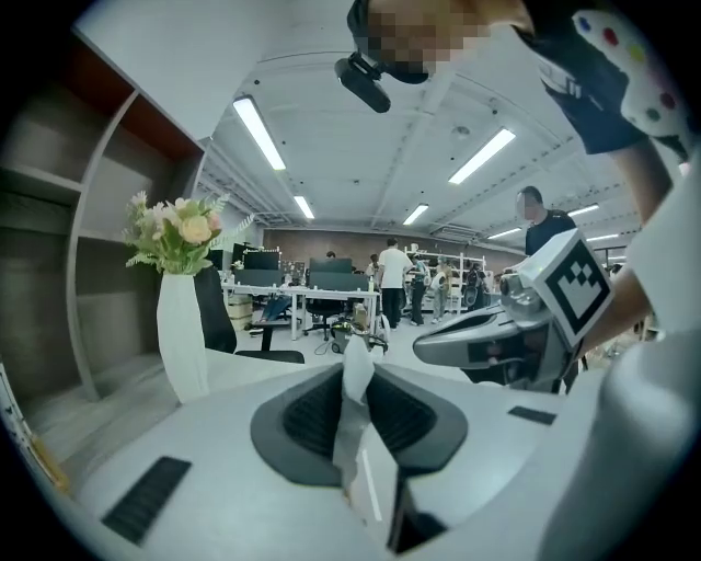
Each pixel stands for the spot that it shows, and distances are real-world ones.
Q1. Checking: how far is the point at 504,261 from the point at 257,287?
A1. 7.20 m

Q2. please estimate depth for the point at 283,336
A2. 2.43 m

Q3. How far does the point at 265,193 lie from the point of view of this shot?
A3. 3.36 m

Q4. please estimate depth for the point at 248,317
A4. 2.68 m

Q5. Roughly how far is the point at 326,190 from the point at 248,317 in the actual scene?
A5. 3.11 m

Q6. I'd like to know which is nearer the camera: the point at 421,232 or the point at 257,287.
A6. the point at 257,287

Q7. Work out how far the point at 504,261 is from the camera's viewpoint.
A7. 4.58 m

